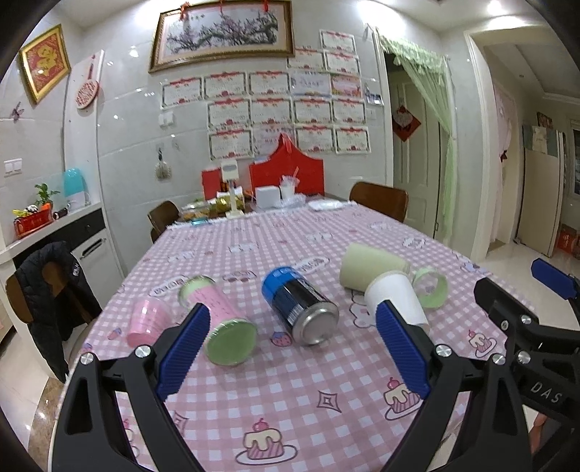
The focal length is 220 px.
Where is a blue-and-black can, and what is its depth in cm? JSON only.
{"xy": [299, 305], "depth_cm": 25.1}
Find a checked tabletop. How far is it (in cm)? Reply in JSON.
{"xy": [290, 399], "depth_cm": 19.1}
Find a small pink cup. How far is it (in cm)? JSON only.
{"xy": [147, 321], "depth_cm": 23.4}
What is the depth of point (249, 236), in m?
0.668
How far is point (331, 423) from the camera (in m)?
0.160
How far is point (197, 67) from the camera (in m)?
0.997
